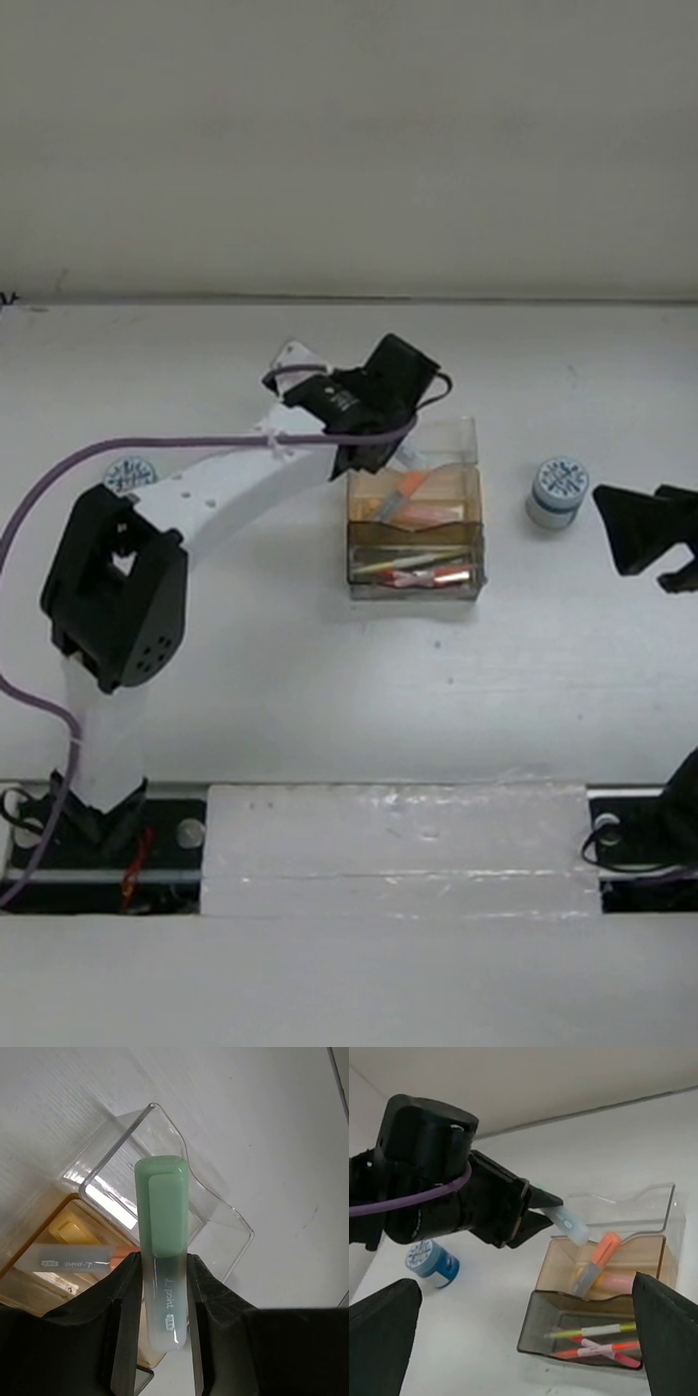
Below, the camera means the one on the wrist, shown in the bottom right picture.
(1) Sideways distance, fingertips to the orange marker at column 600, row 1259 (cm)?
Solution: 8.2 cm right
(2) What distance along the pointing axis separates the jaws from the orange marker at column 600, row 1259 (cm)?
Solution: 23.2 cm
